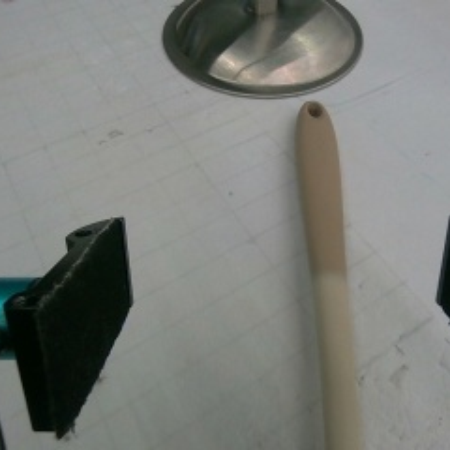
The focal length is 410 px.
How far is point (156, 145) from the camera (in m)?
0.241
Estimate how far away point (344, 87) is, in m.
0.272
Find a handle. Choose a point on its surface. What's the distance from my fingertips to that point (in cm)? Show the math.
Where the fingertips would meet: at (273, 248), depth ≈ 11.2 cm
Handle: at (317, 149), depth ≈ 22.6 cm
Ahead = object depth − fingertip depth = 22.6 − 11.2 = 11.4 cm
Right of the fingertips ≈ 3.3 cm
Down from the fingertips ≈ -4.8 cm
Total distance = √(ahead² + right² + down²) = √(11.4² + 3.3² + (-4.8)²) = 12.8 cm
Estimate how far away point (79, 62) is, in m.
0.284
